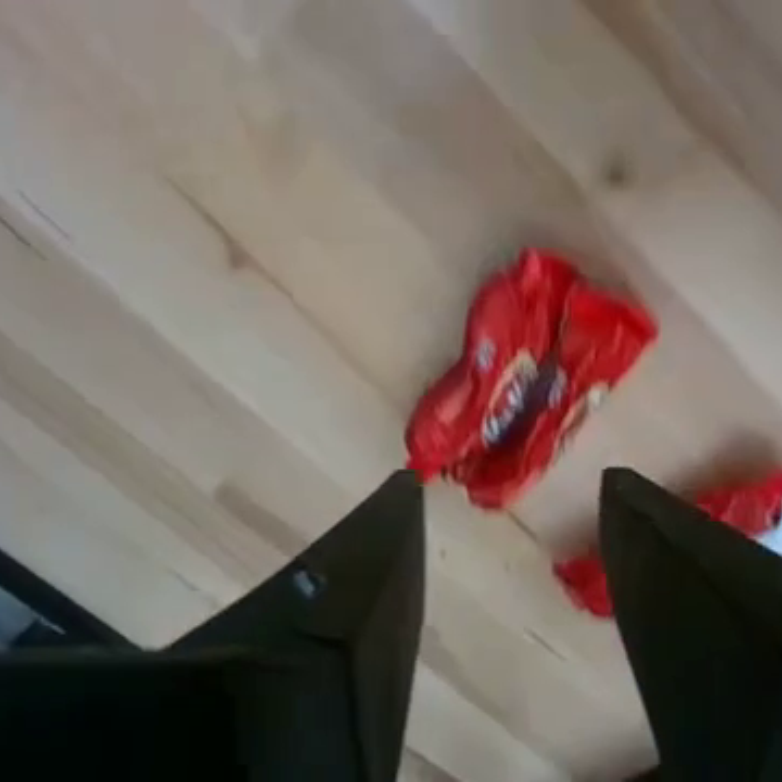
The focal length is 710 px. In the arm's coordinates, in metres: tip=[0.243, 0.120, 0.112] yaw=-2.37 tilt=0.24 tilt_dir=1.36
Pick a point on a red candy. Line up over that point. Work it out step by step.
Red candy: at (522, 379)
Spot straight below the gripper: (576, 281)
Error right in the image ~ -0.013 m
Error up in the image ~ -0.031 m
Image right, in the arm's axes = (cos(yaw), sin(yaw)) = (cos(-2.37), sin(-2.37)) = (-0.717, -0.697)
Image up, in the arm's axes = (-sin(yaw), cos(yaw)) = (0.697, -0.717)
Move = error right * image right + error up * image up = -0.013 * (-0.717, -0.697) + (-0.031) * (0.697, -0.717) = (-0.012, 0.031) m
New position = tip + move = (0.243, 0.120) + (-0.012, 0.031) = (0.231, 0.151) m
Length of the move = sqrt((-0.012)**2 + 0.031**2) = 0.033 m
Lined up before moving (within 0.02 m)? 0.033 >= 0.02, so no
